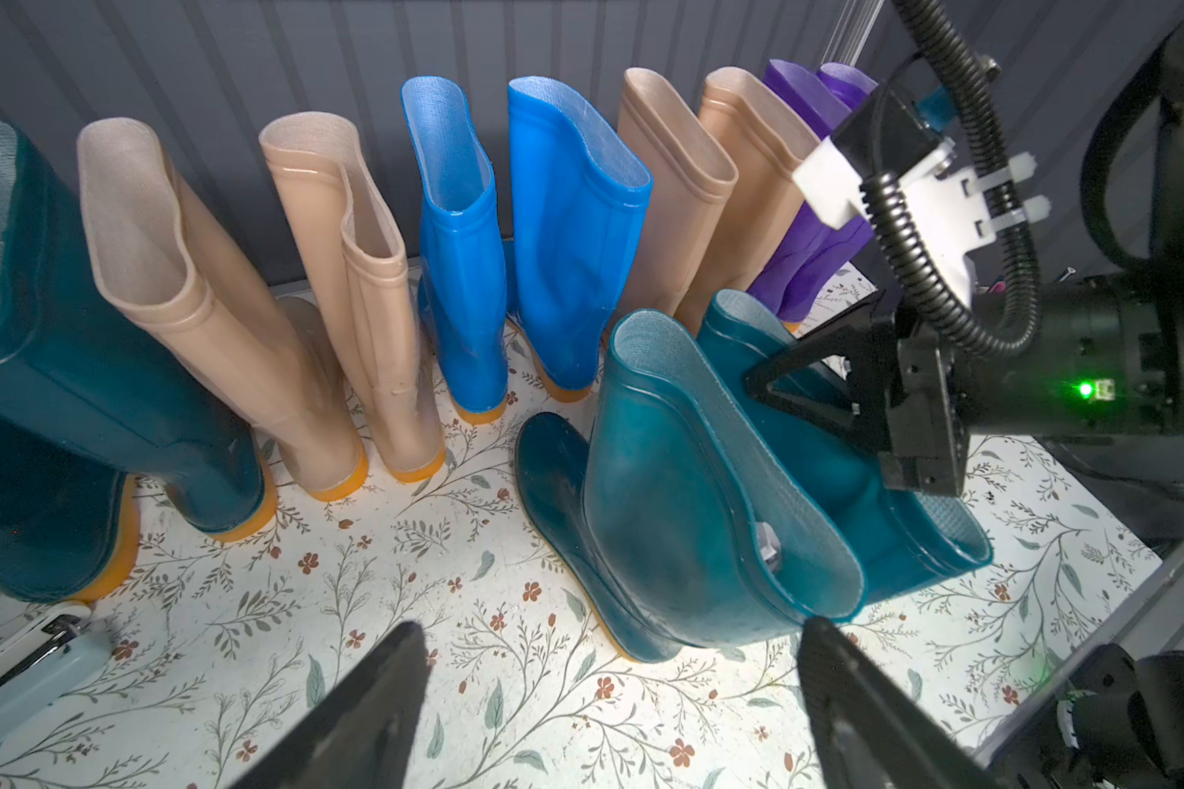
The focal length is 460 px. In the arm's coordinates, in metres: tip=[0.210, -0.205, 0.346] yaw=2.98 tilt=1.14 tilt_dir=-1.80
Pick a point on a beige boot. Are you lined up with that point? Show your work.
Beige boot: pixel (178, 277)
Where the gripper would land if lowered vertically: (551, 730)
Offset right in the picture ≈ -0.208 m
Offset up in the picture ≈ 0.162 m
Picture right, in the arm's axes = (cos(yaw), sin(yaw)) = (cos(2.98), sin(2.98)) = (-0.987, 0.161)
Picture up, in the arm's axes = (-sin(yaw), cos(yaw)) = (-0.161, -0.987)
Move = offset right × picture right + offset up × picture up = -0.208 × (-0.987, 0.161) + 0.162 × (-0.161, -0.987) = (0.179, -0.193) m
New position = tip + move = (0.210, -0.205) + (0.179, -0.193) = (0.389, -0.398) m
Length of the move = √(0.179² + (-0.193)²) = 0.263 m
Lined up (within 0.02 m)? 0.263 ≥ 0.02, so no
